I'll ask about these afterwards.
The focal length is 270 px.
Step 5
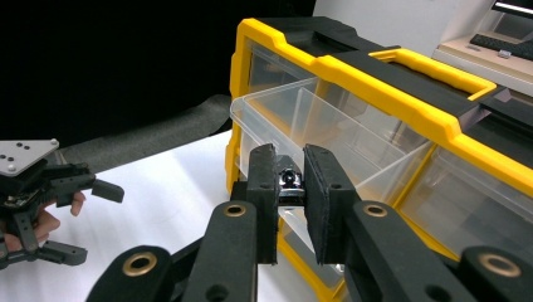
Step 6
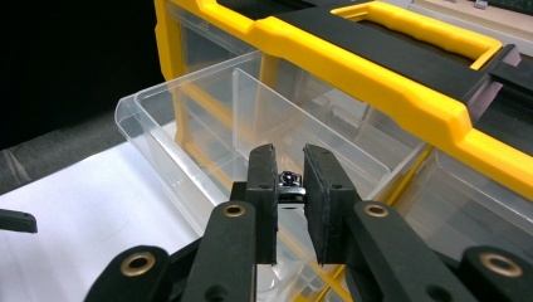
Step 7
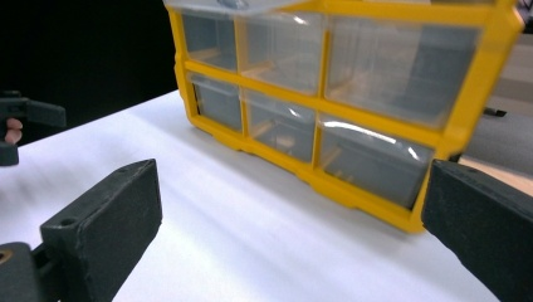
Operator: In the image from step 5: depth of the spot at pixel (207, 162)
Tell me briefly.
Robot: 23.1 inches from the camera.
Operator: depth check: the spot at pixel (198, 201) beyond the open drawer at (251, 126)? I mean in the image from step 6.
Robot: no
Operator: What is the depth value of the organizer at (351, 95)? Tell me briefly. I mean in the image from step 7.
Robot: It's roughly 10.6 inches from the lens.
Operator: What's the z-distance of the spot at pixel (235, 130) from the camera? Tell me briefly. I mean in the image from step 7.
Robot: I'd say 16.9 inches.
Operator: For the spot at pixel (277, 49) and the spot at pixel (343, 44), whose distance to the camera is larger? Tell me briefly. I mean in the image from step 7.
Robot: the spot at pixel (277, 49)
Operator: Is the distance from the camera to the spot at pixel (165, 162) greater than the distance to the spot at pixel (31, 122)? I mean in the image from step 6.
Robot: no
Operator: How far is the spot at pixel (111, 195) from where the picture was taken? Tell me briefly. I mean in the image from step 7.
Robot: Roughly 2.6 inches from the viewpoint.
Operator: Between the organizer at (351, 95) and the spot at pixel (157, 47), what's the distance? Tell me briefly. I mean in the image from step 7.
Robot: Close to 60.8 inches.
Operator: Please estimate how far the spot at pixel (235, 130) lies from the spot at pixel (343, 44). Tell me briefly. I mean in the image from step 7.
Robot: Approximately 8.8 inches.
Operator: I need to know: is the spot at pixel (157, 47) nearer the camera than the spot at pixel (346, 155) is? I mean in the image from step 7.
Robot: no
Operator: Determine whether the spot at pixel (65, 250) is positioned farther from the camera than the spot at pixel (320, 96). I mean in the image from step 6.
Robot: yes
